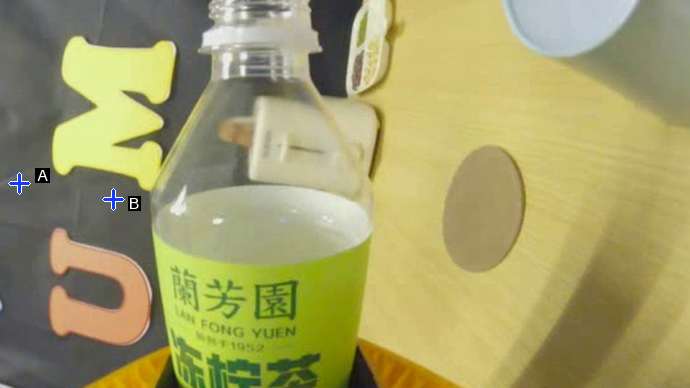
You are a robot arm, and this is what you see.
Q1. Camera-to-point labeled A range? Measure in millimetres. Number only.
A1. 703

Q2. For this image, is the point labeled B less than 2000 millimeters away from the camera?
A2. yes

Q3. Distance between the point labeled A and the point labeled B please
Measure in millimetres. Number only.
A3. 243

